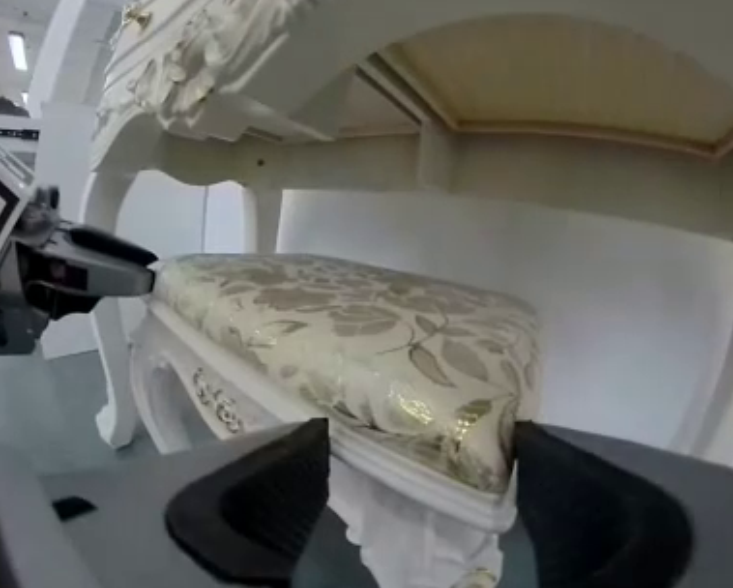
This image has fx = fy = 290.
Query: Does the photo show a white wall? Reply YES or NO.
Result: YES
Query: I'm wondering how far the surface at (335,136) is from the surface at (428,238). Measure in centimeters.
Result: 32.9 cm
